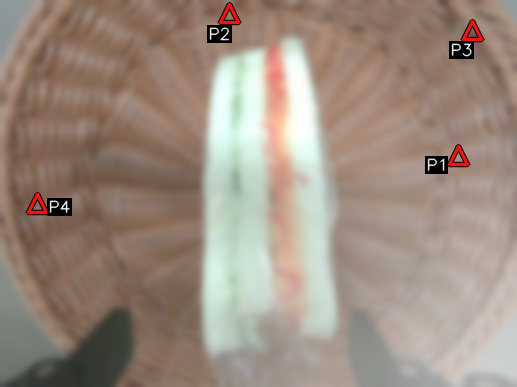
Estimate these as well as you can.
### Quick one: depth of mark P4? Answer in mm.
216

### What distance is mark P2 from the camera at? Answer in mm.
212

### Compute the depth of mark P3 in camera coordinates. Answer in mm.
166

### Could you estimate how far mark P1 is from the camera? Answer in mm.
206

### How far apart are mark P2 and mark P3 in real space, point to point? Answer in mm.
127

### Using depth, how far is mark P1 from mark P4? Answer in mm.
244

